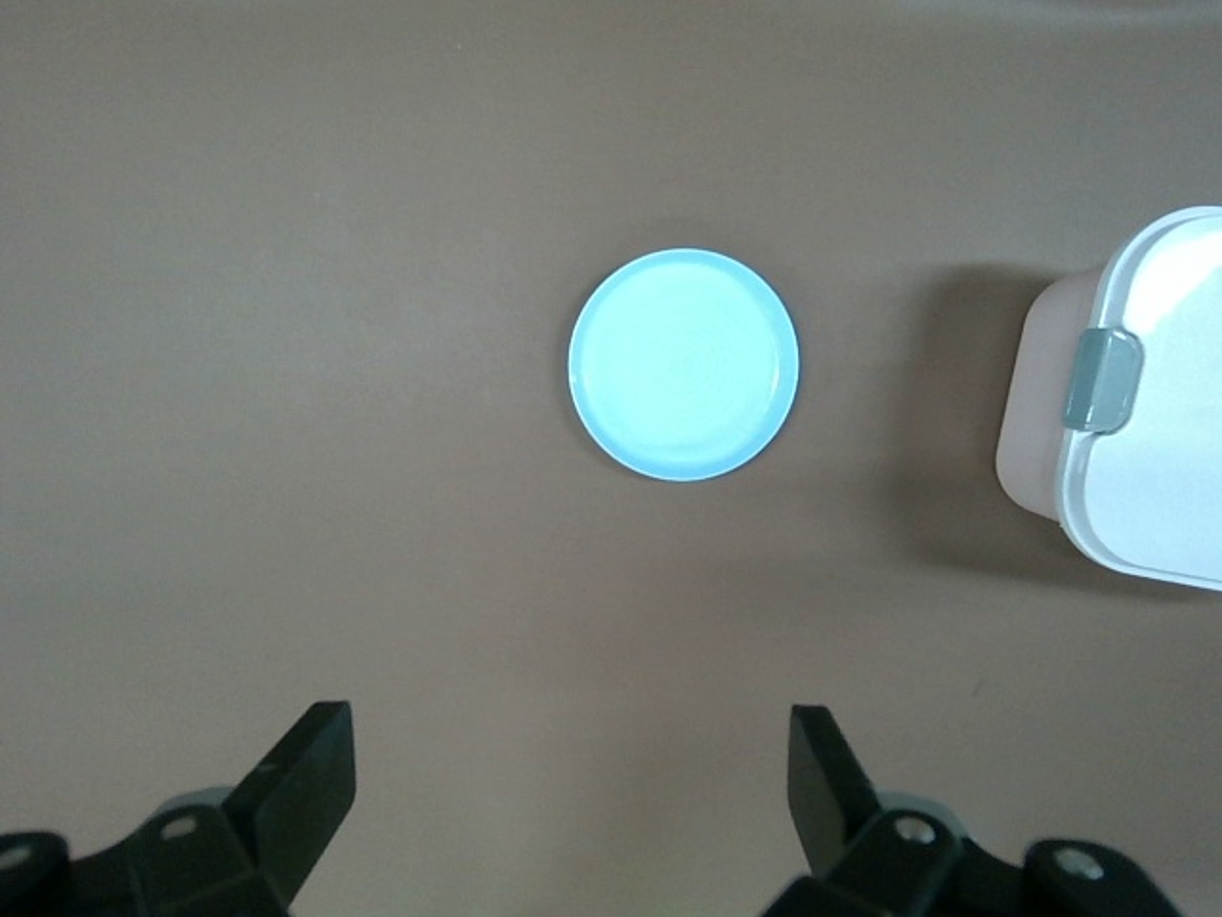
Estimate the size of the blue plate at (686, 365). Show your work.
True span ≈ 18.6 cm
Edges: (683, 249), (683, 480)
Span in pixels = 480 - 249 = 231 px
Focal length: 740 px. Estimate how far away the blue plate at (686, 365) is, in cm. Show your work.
Distance from the camera = focal length · true span / span in pixels = 740 · 18.6 / 231 = 59.6 cm
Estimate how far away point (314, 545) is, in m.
0.630
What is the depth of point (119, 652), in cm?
63.8
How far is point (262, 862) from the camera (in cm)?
11.6
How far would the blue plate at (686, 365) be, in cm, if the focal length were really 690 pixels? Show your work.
Distance from the camera = focal length · true span / span in pixels = 690 · 18.6 / 231 = 55.6 cm
